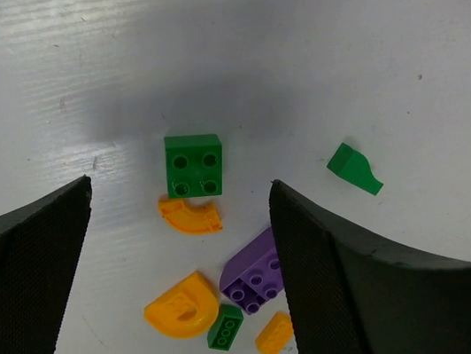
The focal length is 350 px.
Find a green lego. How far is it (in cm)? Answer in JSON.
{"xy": [192, 154], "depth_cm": 19.3}
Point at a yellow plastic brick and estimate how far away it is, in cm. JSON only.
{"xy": [187, 310], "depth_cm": 24.1}
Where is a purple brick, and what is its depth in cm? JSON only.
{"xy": [251, 279], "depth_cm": 22.1}
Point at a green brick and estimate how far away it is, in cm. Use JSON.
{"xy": [222, 334], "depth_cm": 24.9}
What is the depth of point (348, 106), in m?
0.213
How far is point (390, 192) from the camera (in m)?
0.237
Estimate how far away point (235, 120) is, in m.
0.208
